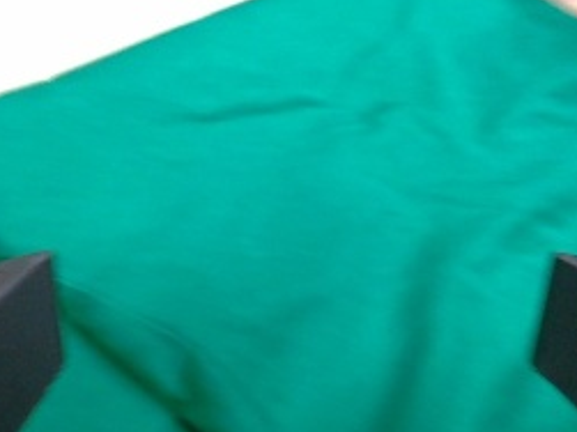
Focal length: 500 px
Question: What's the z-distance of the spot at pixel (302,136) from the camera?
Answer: Approximately 0.198 meters.

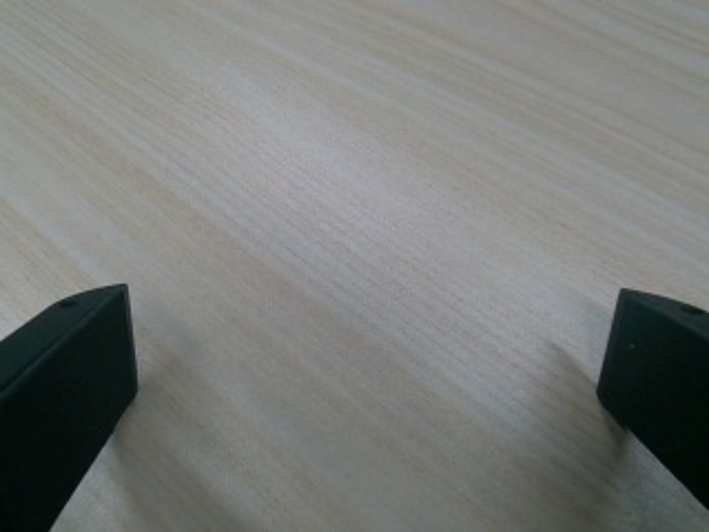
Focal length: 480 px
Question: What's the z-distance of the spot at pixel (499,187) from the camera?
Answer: Approximately 0.122 meters.

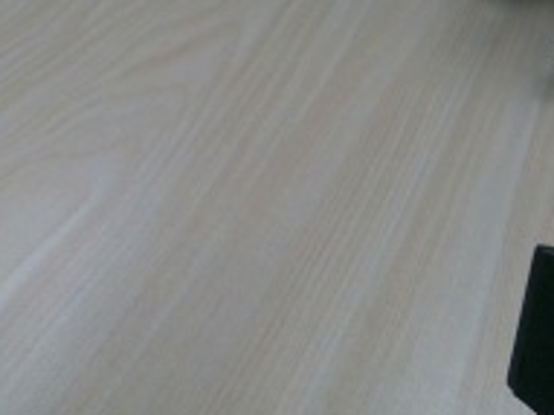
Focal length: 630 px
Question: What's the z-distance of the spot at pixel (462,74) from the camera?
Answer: Approximately 0.292 meters.

